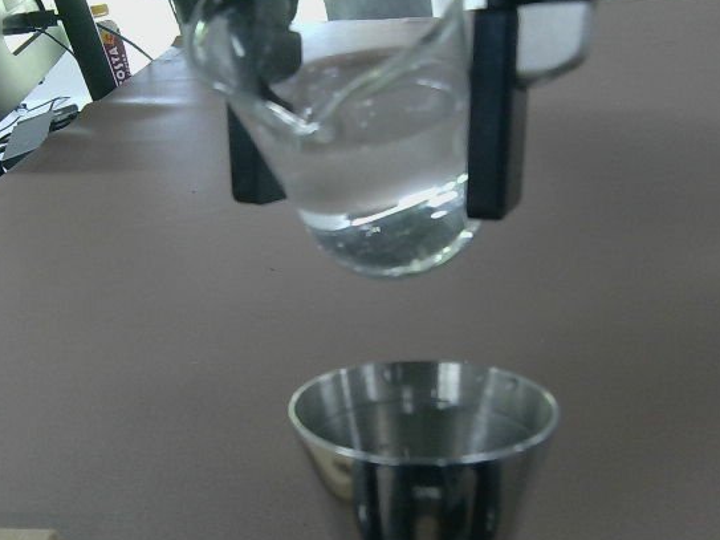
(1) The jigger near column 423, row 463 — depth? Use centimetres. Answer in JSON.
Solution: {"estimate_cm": 9.5}
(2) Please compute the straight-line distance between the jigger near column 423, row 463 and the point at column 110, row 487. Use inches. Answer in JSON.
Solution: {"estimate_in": 10.3}
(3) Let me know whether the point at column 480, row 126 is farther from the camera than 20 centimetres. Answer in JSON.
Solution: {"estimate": false}
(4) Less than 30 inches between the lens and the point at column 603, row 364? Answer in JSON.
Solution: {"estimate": true}
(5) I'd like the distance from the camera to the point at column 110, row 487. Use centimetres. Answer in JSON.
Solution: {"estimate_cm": 30.5}
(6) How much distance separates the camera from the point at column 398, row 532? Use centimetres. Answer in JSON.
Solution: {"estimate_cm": 10.1}
